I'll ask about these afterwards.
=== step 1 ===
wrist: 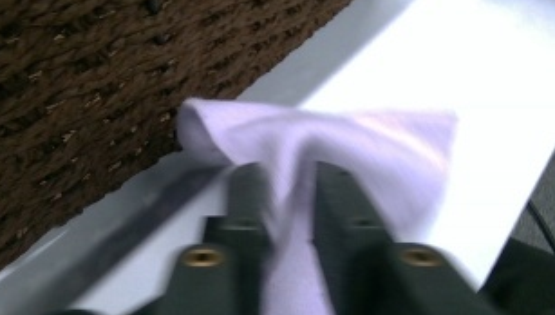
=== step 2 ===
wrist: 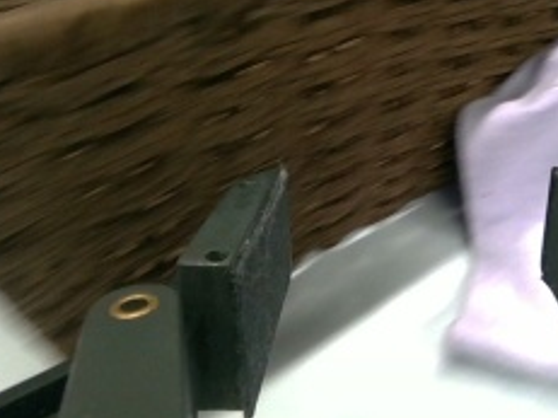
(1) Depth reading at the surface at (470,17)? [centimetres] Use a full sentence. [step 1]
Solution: Measured from the camera, the surface at (470,17) is 26.0 cm away.
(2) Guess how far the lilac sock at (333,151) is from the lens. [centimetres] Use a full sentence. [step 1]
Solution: The range from the camera to the lilac sock at (333,151) is 13.6 cm.
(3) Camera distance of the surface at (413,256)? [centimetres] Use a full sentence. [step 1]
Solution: Seen from the camera, the surface at (413,256) lies at a depth of 7.2 cm.
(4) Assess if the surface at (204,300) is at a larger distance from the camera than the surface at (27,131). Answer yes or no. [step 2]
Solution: No
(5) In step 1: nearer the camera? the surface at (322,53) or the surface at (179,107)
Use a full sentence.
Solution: Checking the surface at (322,53) against the surface at (179,107), the one with less depth is the surface at (179,107).
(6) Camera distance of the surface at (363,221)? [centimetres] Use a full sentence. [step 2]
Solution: Looking through the camera, the surface at (363,221) is about 18.9 cm away.
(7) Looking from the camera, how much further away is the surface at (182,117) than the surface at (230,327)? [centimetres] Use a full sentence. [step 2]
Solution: The extra depth of the surface at (182,117) over the surface at (230,327) is 4.1 cm.
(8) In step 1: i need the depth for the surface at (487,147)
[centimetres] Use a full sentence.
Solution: The estimated depth of the surface at (487,147) from the camera is 19.6 cm.
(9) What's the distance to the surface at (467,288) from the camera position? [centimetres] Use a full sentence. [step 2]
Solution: The photo places the surface at (467,288) at a depth of 18.0 cm.
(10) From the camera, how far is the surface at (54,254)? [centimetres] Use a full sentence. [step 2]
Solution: In camera coordinates, the surface at (54,254) has a depth of 12.3 cm.
